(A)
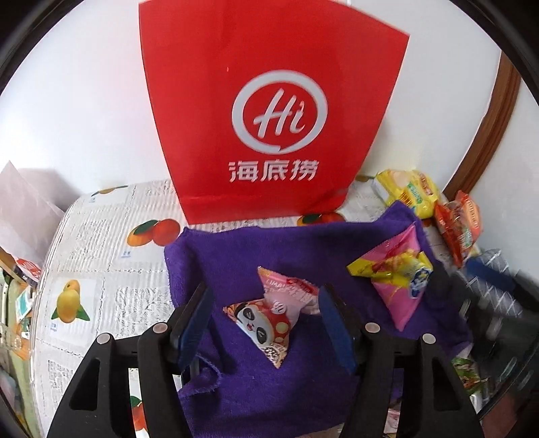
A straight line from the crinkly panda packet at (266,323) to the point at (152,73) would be 21.6 cm long.
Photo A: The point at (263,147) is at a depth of 18.4 cm.
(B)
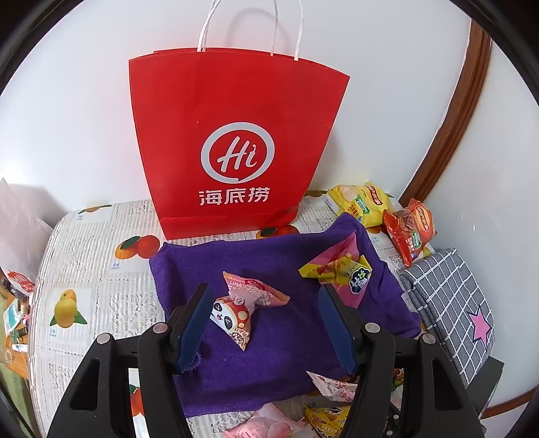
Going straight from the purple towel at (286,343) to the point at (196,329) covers 18.7 cm.
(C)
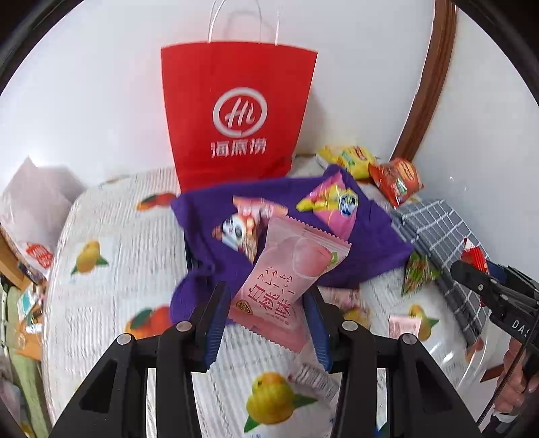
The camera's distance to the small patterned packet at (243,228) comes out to 26.2 cm.
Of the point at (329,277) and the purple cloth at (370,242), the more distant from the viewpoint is the purple cloth at (370,242).
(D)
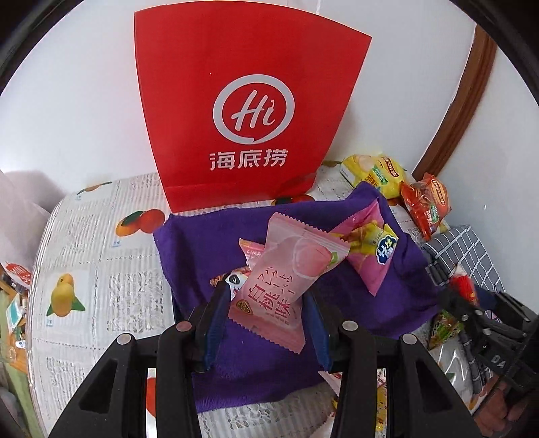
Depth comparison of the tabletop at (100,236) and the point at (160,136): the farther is the tabletop at (100,236).
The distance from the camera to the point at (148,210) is 28.5 cm.
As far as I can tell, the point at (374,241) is 22.8 cm from the camera.
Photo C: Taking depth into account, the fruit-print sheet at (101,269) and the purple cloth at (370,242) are 44.9 cm apart.
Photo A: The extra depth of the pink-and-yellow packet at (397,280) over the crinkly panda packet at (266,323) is 4.3 cm.
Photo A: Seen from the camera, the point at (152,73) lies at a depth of 10.5 cm.
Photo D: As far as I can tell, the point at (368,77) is 26.4 cm from the camera.
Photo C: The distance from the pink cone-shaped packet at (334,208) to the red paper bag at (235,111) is 21.7 cm.
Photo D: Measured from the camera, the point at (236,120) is 18.8 cm away.
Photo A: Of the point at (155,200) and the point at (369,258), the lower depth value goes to the point at (369,258).
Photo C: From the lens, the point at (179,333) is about 6.8 cm away.
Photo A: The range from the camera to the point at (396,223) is 25.3 cm.
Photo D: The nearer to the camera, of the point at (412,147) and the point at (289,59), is the point at (289,59).
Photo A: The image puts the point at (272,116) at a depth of 15.7 cm.
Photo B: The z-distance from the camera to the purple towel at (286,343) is 23.3 cm.
